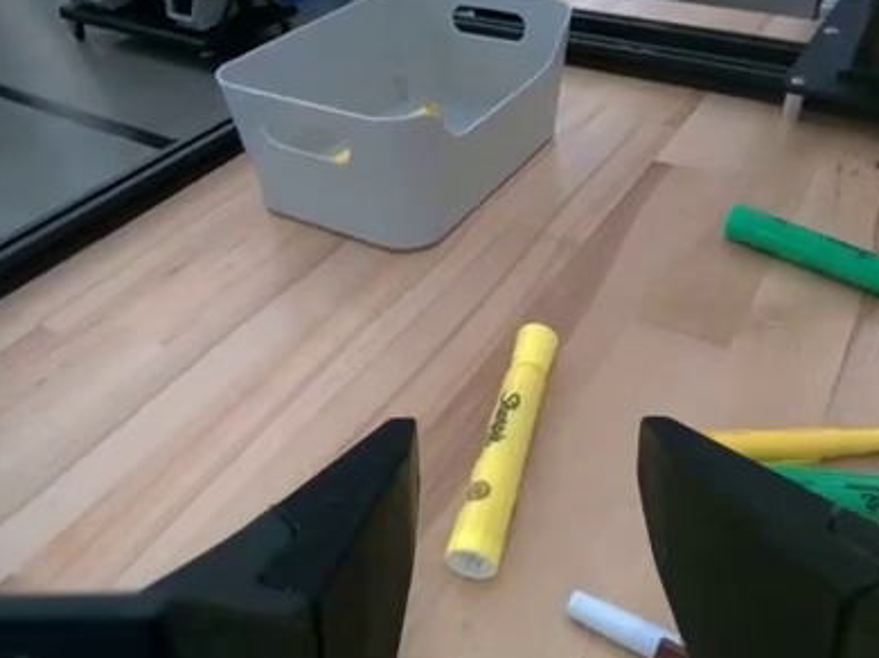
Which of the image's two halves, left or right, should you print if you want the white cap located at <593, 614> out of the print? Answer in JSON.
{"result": "left"}
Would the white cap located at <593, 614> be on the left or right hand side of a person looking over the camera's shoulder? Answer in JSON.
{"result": "right"}
